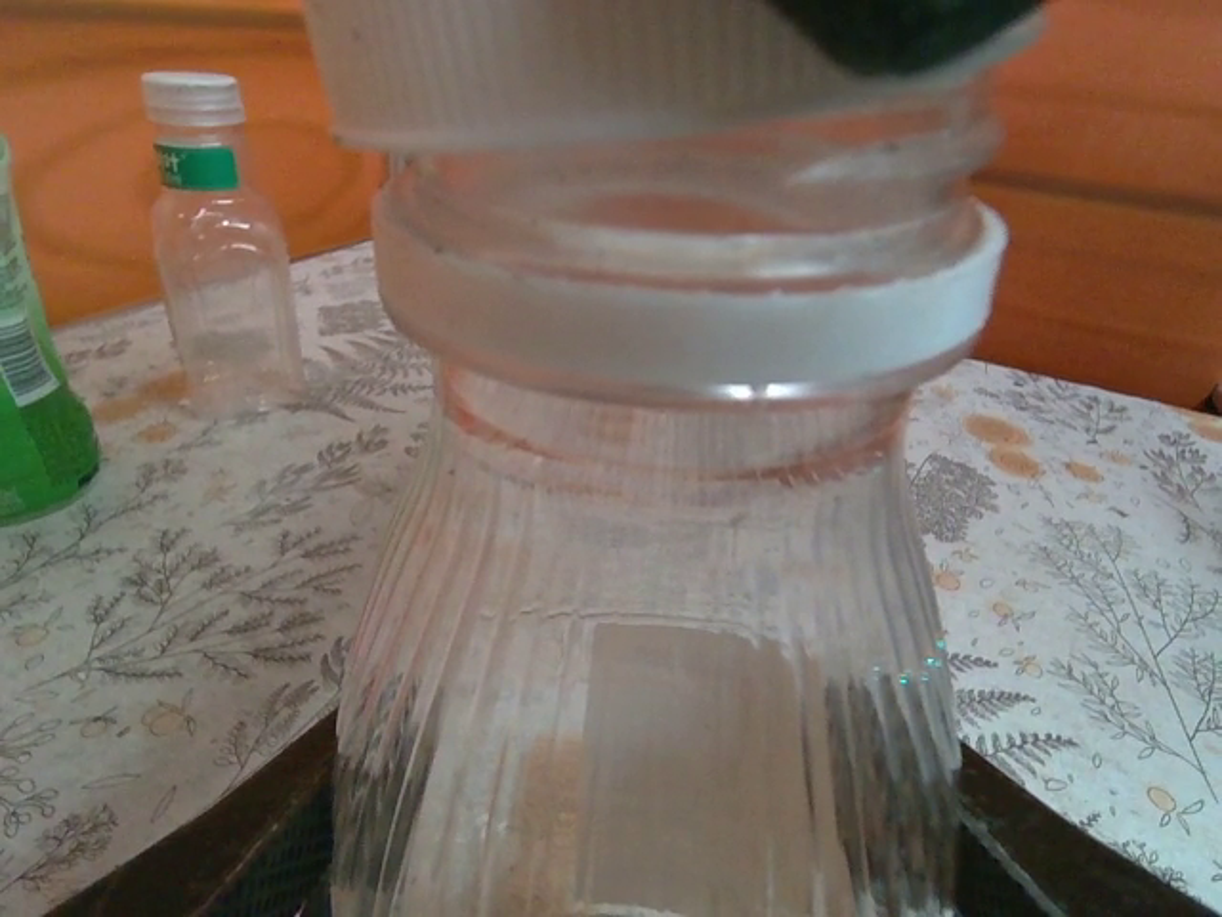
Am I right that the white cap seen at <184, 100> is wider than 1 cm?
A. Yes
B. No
A
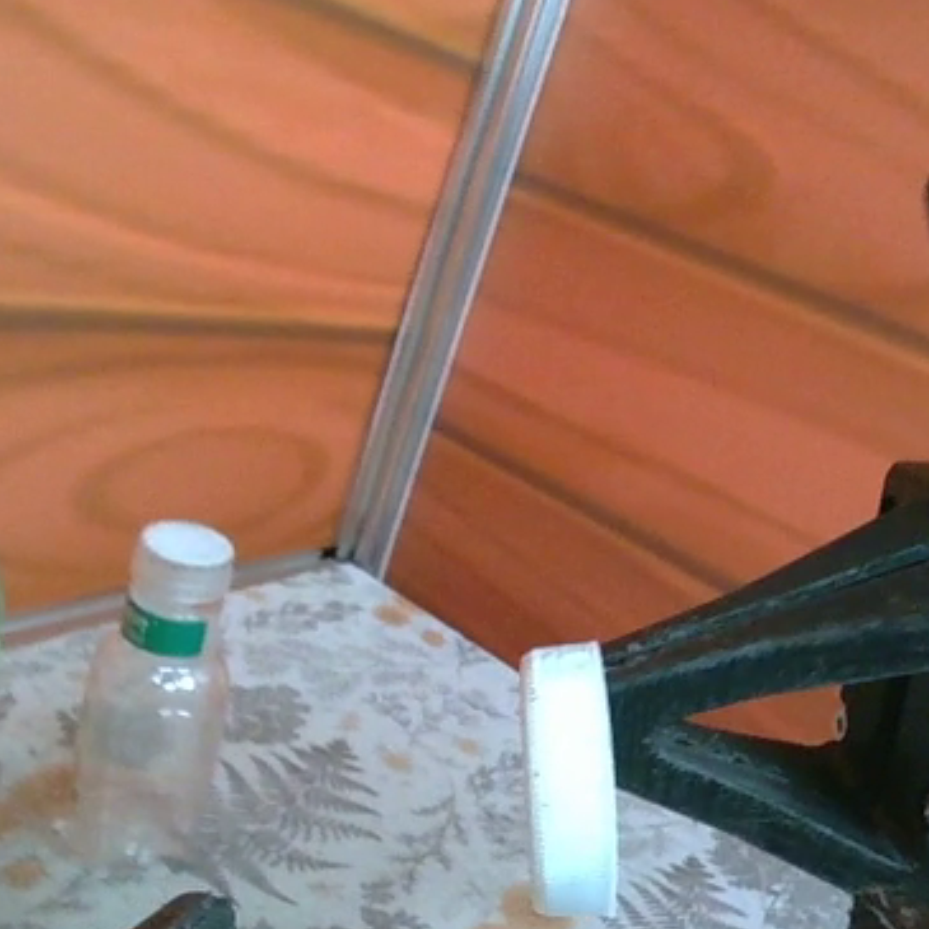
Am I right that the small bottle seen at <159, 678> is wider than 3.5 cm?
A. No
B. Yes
B
